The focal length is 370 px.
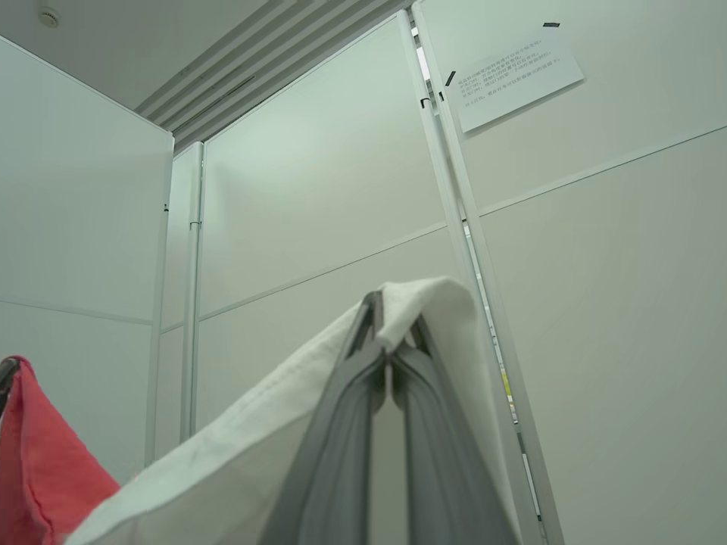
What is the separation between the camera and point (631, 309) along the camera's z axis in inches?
26.42

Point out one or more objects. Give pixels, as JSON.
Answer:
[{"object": "white sleeve", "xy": [233, 439]}]

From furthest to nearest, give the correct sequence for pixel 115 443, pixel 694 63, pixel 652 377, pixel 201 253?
1. pixel 201 253
2. pixel 115 443
3. pixel 694 63
4. pixel 652 377

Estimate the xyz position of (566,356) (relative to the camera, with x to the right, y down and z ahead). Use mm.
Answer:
(395, 164, 706)

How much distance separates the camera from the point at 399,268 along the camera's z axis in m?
0.98

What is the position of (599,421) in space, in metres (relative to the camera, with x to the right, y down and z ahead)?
(0.427, 0.271, 0.648)

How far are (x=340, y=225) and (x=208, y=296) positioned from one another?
524 millimetres

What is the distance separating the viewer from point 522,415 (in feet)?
2.36

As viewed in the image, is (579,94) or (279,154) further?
(279,154)

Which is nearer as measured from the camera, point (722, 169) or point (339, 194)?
point (722, 169)

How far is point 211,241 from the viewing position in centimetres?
137.7

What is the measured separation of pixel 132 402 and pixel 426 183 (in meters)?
0.96

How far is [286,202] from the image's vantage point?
1.28 metres

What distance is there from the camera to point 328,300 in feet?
3.52

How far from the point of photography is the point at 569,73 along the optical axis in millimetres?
874

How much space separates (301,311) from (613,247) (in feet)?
2.66

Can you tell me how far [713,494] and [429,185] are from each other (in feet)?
2.74

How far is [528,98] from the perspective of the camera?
913 mm
